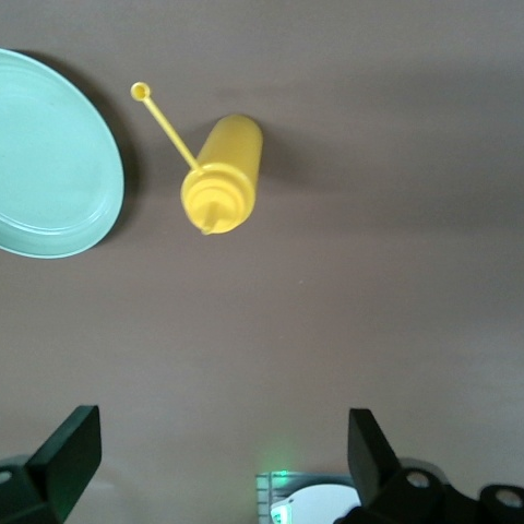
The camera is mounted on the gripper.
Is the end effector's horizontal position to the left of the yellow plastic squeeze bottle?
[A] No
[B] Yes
A
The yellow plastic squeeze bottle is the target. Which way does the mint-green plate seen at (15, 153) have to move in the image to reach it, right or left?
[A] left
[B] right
B
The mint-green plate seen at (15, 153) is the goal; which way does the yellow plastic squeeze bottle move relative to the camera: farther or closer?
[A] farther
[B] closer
A
